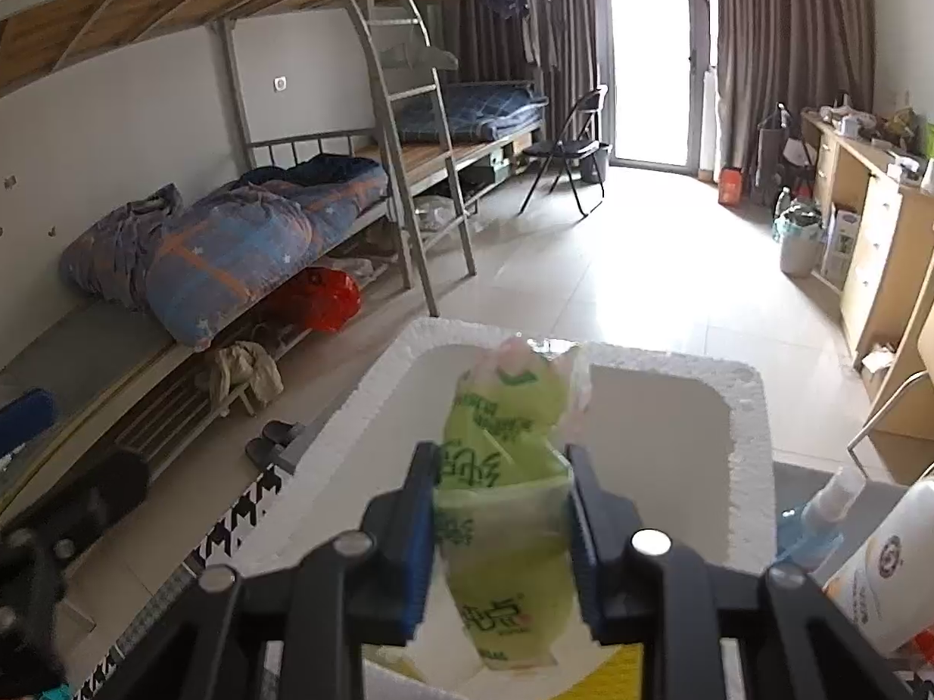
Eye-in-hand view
<question>Measured from the camera, is the green tissue pack at (500,488) closer or farther than the blue spray bottle at (820,514)?</question>
<answer>closer</answer>
<question>Seen from the wrist camera, is moving the open white foam box at (749,427) toward the green tissue pack at (500,488) a move to the right or to the left?</question>
<answer>left</answer>
<question>Is it left or right that the blue spray bottle at (820,514) needs to move in order to be horizontally centred in the image?</question>
<answer>left</answer>
<question>If the gripper picked up the open white foam box at (749,427), would it bring it closer to the camera or farther from the camera to place it at the green tissue pack at (500,488)?</question>
<answer>closer</answer>
<question>Please say whether the green tissue pack at (500,488) is too wide for gripper fingers that open to 3 inches. (yes/no)</question>
<answer>no</answer>
